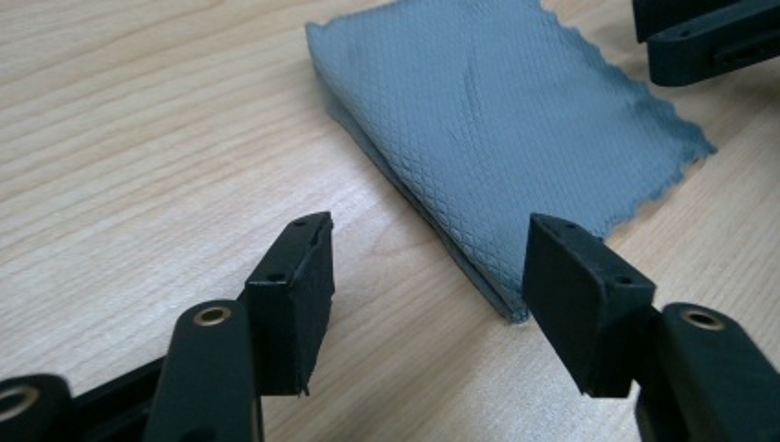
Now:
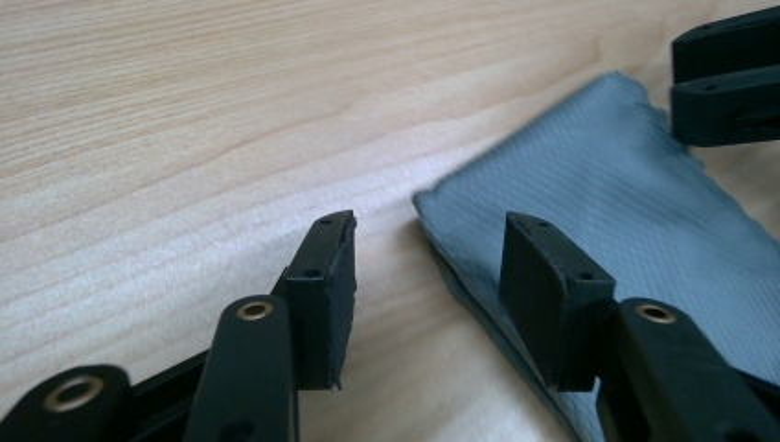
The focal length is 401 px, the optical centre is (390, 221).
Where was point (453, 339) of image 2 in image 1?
[323, 151]
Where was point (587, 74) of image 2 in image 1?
out of view
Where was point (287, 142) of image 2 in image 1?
[168, 30]
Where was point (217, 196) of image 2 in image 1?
[108, 72]
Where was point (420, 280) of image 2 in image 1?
[291, 113]
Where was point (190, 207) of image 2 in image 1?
[83, 81]
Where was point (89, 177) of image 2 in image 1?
out of view
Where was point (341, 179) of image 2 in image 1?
[217, 51]
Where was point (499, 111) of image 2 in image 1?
out of view
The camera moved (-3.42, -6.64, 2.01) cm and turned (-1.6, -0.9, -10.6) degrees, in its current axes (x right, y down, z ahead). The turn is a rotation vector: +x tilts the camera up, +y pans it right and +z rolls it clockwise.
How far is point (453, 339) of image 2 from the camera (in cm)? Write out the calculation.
Match in image 1: (323, 151)
Lens distortion: small
Without the rotation = (323, 151) rotated by (1.6, 0.9, 10.6) degrees = (344, 129)
Parallax in y = 129 - 339 = -210 px
Pixels from centre = 129 - 221 = -92 px
Depth = (focal length · move down - pixels from centre · move ahead) / parallax = (401 · (-6.64) - (-92) · 2.01) / (-210) = (-2662.64 - (-184.92)) / (-210) = -2477.72 / (-210) = 11.8 cm
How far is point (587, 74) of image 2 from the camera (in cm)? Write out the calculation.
Match in image 1: out of view, so can't triangulate
Estimated depth ≈ 18.1 cm
